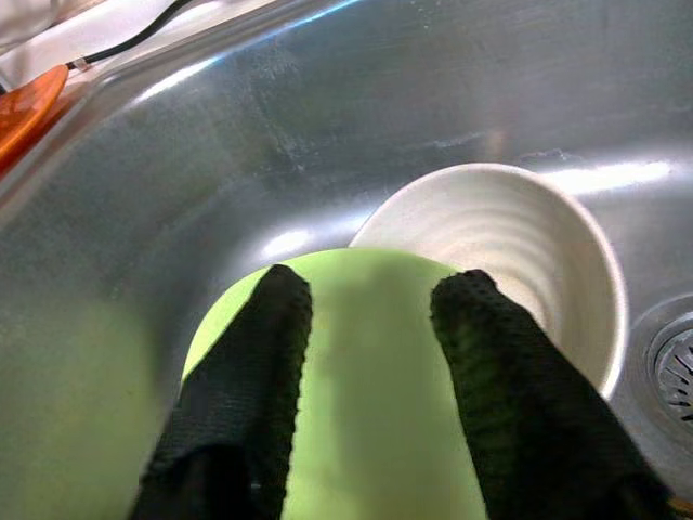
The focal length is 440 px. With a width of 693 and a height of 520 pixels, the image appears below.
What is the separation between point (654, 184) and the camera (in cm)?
28.8

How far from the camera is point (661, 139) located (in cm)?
28.6

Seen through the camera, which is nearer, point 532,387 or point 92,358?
point 532,387

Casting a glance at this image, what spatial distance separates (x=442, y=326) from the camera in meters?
0.09

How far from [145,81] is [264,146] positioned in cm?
8.5

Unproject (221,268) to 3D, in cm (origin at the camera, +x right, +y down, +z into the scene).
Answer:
(-9.5, 1.0, 33.0)

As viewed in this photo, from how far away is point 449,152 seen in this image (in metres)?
0.32

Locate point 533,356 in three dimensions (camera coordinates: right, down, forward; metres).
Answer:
(0.029, 0.016, 0.066)

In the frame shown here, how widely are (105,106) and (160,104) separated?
32 millimetres

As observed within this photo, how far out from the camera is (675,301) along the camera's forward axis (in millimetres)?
251

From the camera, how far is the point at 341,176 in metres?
0.33

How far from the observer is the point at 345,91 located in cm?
28.6

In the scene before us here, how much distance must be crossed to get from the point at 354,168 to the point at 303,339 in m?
0.26

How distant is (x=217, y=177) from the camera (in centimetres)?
31.4

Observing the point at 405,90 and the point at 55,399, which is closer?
the point at 55,399

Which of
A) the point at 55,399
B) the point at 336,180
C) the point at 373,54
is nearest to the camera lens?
the point at 55,399

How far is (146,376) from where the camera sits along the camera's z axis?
0.28m

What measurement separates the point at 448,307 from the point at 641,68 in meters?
0.27

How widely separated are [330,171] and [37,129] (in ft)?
0.62

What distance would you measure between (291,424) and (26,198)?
0.24 metres

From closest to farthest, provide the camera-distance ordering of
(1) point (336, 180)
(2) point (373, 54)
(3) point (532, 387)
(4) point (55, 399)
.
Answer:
(3) point (532, 387)
(4) point (55, 399)
(2) point (373, 54)
(1) point (336, 180)

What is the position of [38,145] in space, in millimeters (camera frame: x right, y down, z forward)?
(-177, -63, 248)

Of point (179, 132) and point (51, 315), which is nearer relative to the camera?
point (51, 315)
